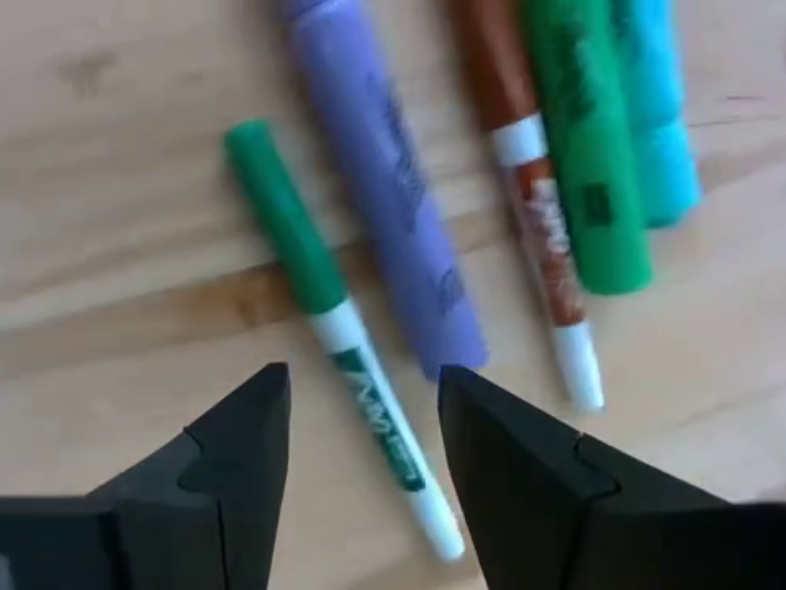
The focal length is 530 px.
what in-plane offset gets the end effector aligned with the green cap near [292, 220] in the wrist cam view -> Left: 1.8 cm, then up: 3.0 cm
how far do I still have to push forward to be even with the green cap near [292, 220] -> ~2.8 cm
